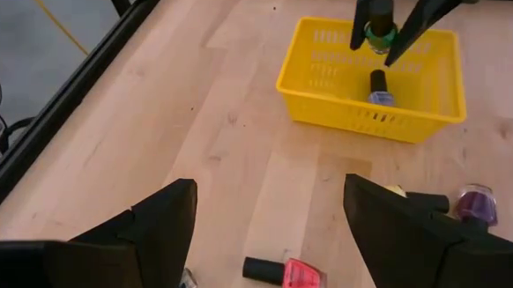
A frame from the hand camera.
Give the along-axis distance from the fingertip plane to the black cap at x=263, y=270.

Around 70 millimeters.

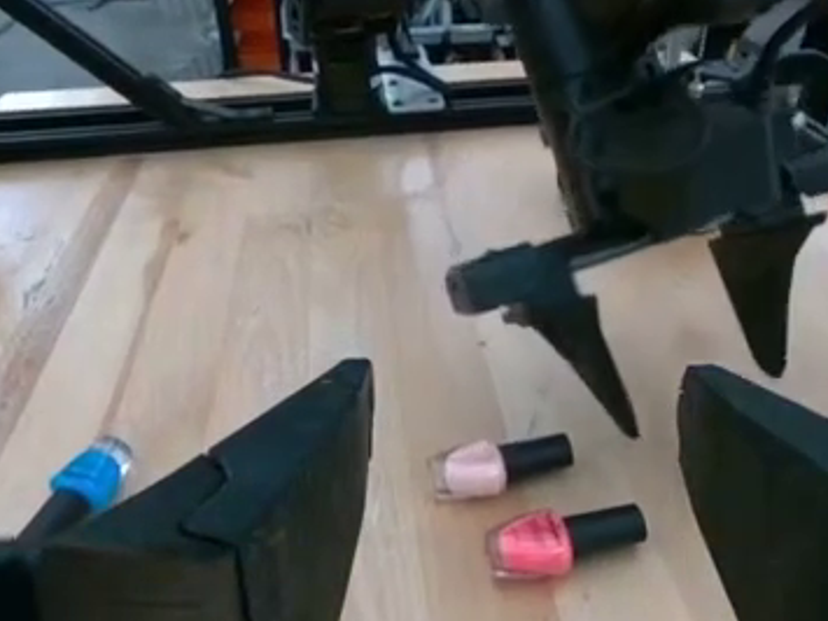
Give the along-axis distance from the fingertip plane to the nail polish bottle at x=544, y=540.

Around 134 millimeters.

